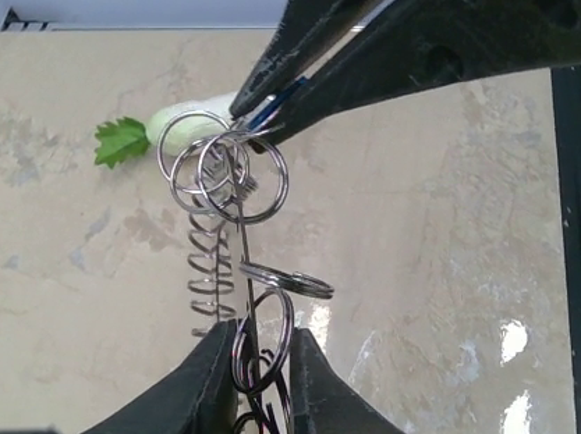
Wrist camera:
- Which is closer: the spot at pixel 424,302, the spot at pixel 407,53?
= spot at pixel 407,53
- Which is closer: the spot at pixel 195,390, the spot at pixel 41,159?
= spot at pixel 195,390
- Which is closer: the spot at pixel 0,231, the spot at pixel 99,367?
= spot at pixel 99,367
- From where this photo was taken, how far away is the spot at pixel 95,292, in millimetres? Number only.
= 507
